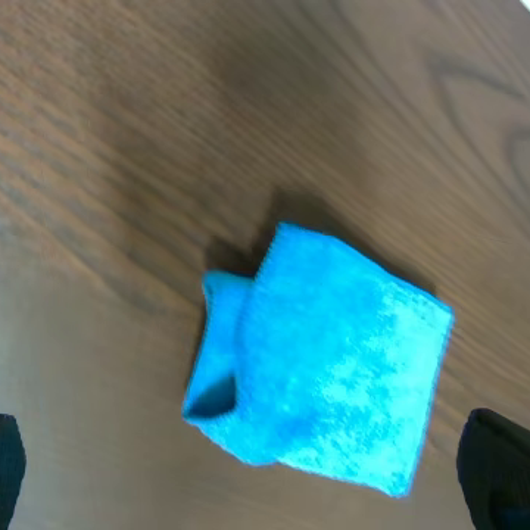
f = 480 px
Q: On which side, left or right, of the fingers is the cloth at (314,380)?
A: right
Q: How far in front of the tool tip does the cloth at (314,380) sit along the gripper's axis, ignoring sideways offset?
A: 14.7 cm
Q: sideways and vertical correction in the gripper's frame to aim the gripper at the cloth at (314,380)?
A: right 4.7 cm, down 10.8 cm
